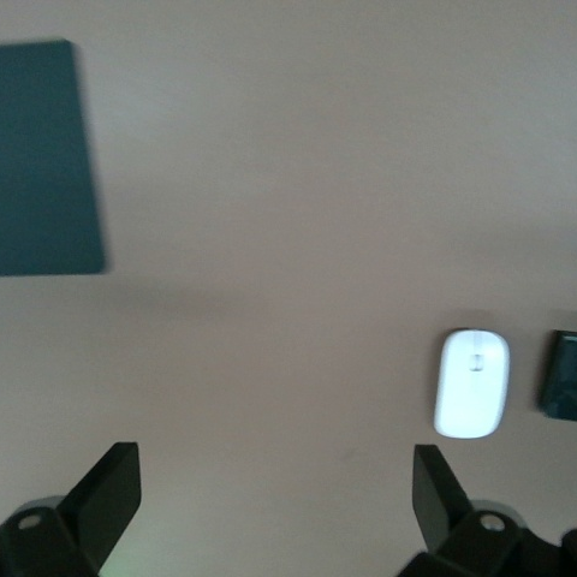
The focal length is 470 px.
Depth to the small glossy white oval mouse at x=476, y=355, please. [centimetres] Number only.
42.3
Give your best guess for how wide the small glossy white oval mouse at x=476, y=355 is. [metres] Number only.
0.062
